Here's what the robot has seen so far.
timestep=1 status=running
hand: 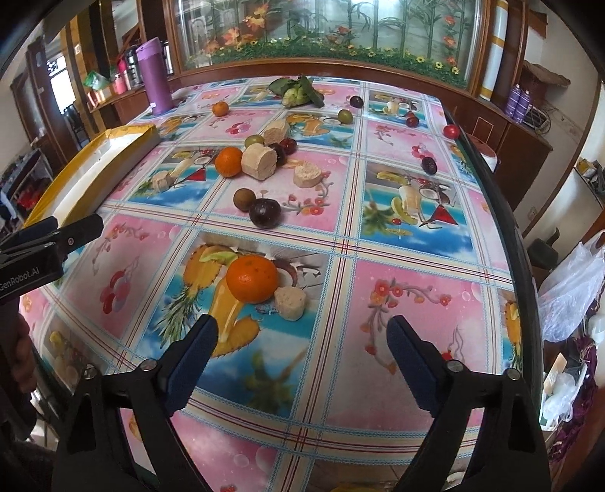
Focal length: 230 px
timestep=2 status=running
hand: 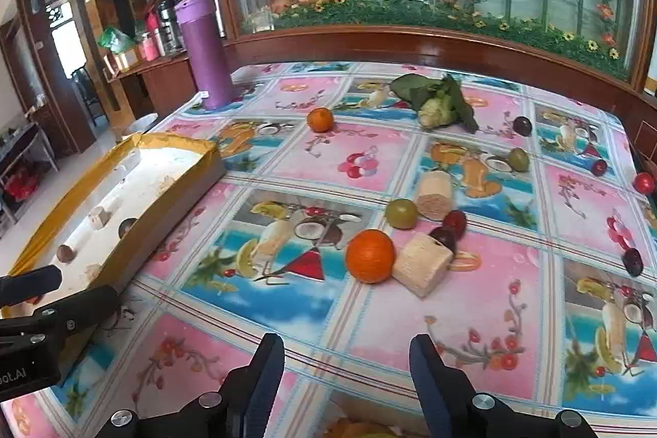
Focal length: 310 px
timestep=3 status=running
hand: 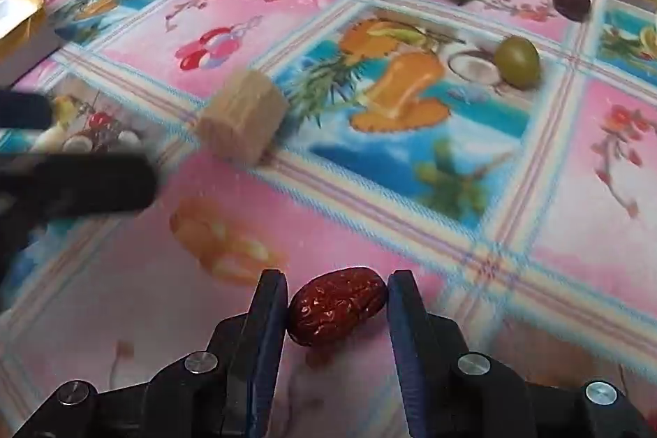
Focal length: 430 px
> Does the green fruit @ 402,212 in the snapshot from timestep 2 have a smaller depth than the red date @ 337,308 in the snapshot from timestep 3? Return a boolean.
false
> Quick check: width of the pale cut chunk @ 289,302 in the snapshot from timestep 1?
approx. 21 mm
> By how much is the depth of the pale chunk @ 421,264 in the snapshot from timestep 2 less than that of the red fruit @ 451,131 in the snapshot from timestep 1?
133 mm
